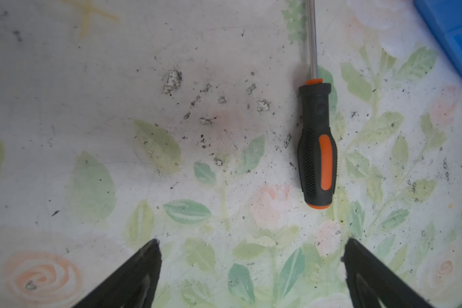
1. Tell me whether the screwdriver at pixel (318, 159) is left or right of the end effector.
right
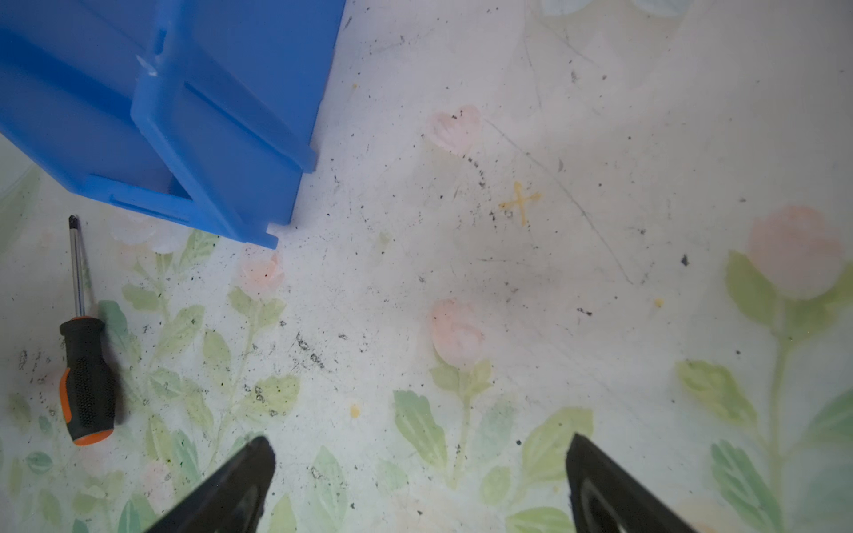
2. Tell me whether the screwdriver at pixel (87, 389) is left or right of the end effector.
left
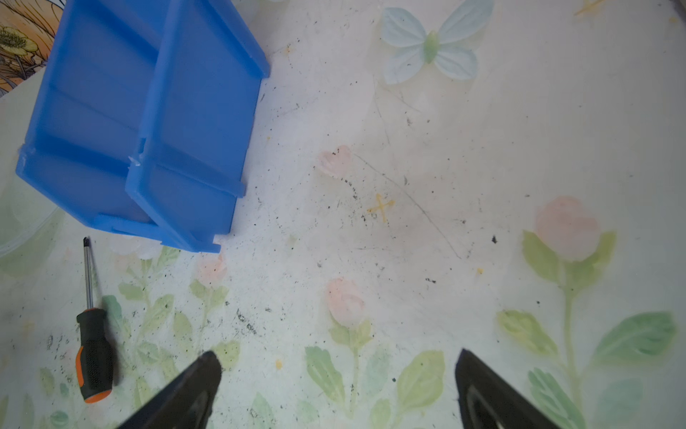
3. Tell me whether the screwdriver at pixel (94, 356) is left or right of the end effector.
left
